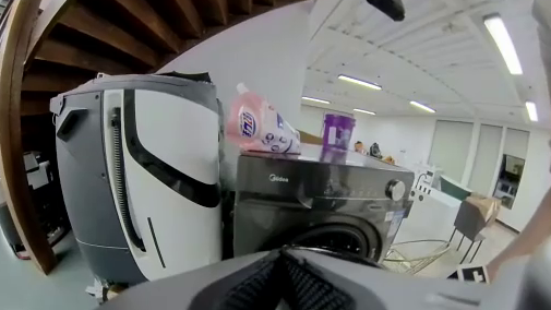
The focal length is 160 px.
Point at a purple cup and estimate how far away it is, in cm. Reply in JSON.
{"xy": [337, 130], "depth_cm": 76.2}
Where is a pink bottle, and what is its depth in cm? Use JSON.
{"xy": [256, 118], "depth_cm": 39.5}
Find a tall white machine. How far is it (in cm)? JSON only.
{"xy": [158, 179], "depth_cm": 47.0}
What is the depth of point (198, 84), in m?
0.512
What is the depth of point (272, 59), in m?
1.542
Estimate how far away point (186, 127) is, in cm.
48.4
